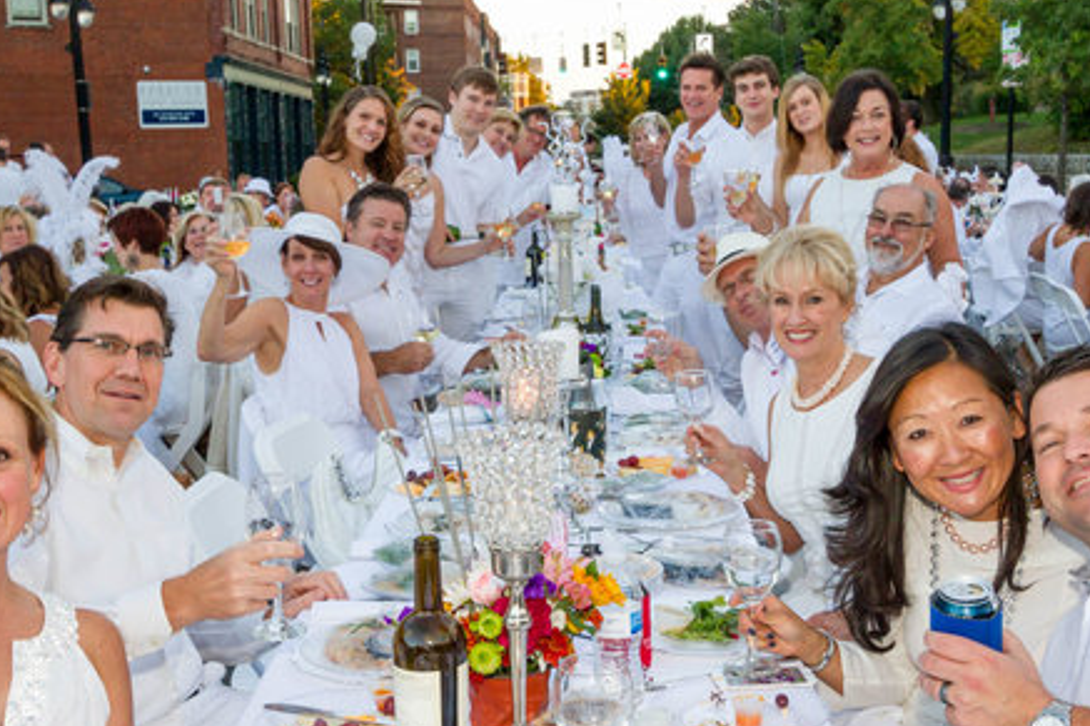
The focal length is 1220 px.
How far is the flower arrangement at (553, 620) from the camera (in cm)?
170.7
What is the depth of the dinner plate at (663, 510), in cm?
296.3
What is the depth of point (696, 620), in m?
2.240
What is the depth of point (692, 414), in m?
3.709
